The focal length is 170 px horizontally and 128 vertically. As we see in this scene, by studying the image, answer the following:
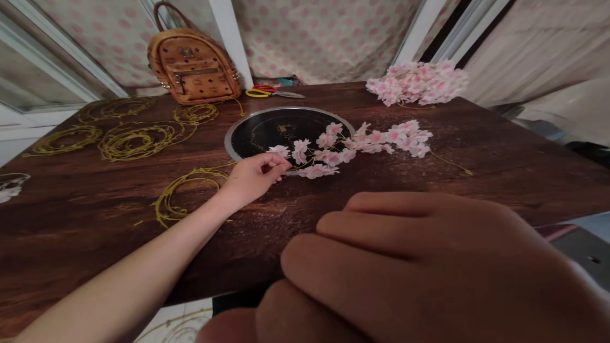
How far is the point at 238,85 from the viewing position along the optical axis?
488mm

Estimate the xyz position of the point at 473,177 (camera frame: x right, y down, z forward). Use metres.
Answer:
(0.320, 0.014, 0.334)

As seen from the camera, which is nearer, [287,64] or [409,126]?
[409,126]

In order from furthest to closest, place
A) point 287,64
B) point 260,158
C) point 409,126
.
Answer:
point 287,64 > point 409,126 > point 260,158

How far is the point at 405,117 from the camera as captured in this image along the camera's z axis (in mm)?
464

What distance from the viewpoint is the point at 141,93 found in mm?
599

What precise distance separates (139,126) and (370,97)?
0.67 metres

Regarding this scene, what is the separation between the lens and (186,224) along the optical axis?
19.7 centimetres

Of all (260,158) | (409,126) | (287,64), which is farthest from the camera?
(287,64)

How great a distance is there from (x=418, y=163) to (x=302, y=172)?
244mm

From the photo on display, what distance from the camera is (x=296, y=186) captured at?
30.9cm

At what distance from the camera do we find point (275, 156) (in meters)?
0.28

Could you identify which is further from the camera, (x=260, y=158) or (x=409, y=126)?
(x=409, y=126)

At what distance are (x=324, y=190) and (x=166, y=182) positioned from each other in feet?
0.96

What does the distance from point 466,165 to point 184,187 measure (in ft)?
1.81

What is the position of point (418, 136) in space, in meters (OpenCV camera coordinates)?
(0.235, -0.099, 0.352)

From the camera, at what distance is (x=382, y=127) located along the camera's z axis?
42.8 cm

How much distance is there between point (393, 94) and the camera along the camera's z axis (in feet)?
1.52

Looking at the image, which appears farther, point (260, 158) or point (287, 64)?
point (287, 64)

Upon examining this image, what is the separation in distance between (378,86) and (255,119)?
37.4 cm

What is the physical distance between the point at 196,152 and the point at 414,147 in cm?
46.5

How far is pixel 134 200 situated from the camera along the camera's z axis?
286 millimetres

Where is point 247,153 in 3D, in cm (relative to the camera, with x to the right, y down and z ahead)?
(-12.4, -5.2, 35.6)
